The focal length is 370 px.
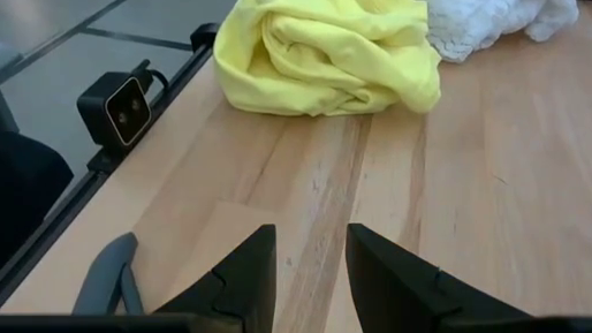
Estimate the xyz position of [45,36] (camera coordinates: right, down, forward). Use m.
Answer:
(-1.467, -0.763, 2.092)

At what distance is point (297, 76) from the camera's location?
1.016 ft

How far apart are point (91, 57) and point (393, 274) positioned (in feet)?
7.437

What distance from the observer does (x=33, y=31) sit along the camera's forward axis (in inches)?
83.50

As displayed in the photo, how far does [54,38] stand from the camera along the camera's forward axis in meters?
2.079

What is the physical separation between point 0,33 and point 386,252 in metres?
2.801

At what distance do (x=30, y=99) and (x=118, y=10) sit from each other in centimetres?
96.2

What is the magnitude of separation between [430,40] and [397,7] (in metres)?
0.055

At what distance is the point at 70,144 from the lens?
1.468 metres

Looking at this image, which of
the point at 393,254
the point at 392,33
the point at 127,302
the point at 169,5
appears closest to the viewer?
the point at 393,254

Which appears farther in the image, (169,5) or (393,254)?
(169,5)

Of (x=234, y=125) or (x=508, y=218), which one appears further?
(x=234, y=125)

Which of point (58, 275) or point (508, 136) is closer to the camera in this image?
point (58, 275)

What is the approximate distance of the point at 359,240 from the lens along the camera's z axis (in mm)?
92

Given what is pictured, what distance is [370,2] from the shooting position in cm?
38.8

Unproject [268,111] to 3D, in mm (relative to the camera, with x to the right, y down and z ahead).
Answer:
(-24, -48, 327)

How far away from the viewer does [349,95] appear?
321mm

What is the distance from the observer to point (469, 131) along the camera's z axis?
330 millimetres

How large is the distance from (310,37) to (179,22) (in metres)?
2.219

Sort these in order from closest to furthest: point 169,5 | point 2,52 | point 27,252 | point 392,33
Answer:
point 27,252
point 392,33
point 2,52
point 169,5

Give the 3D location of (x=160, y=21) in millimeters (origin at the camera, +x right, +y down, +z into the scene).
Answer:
(-832, -891, 2249)

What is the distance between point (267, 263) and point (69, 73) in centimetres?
215.8

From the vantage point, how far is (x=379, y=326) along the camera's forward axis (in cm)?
8.1
